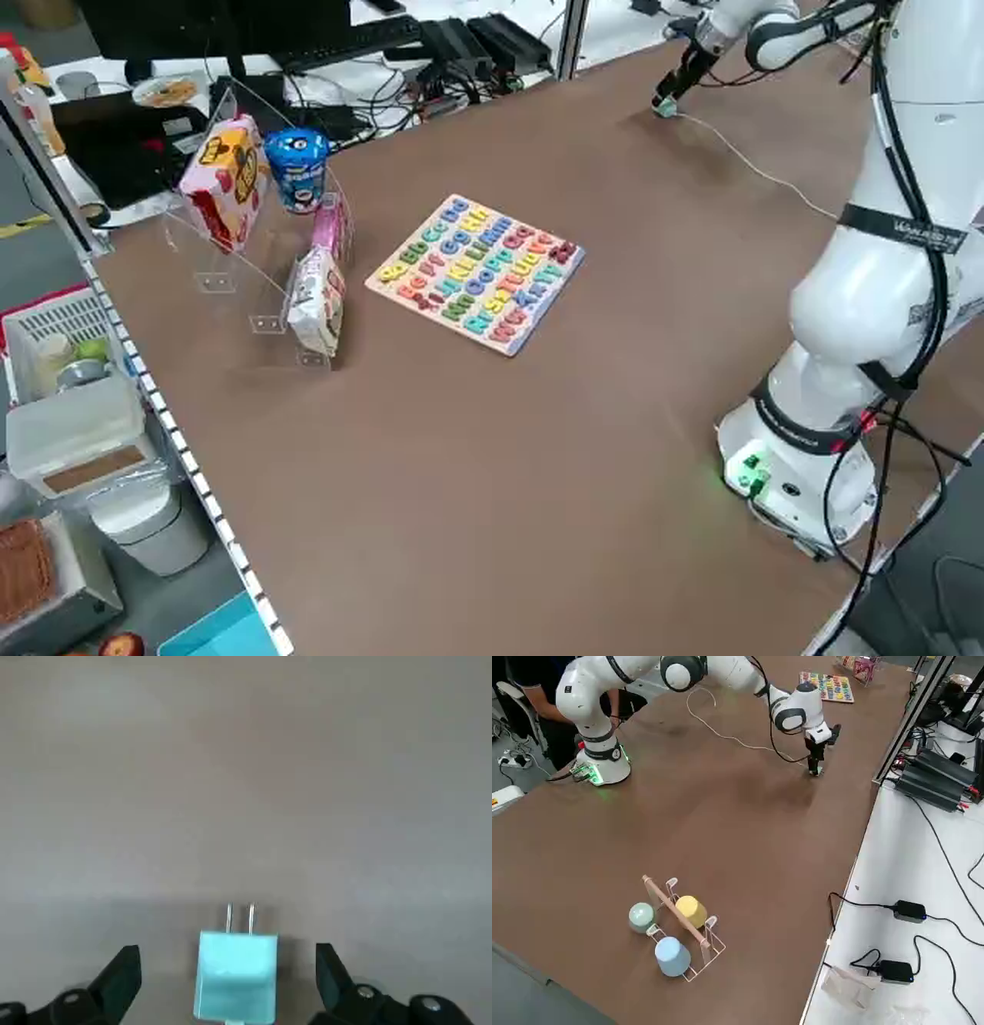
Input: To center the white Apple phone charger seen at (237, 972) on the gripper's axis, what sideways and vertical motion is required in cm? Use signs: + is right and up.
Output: +0.3, -1.3
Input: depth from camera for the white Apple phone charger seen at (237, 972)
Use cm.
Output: 15.4
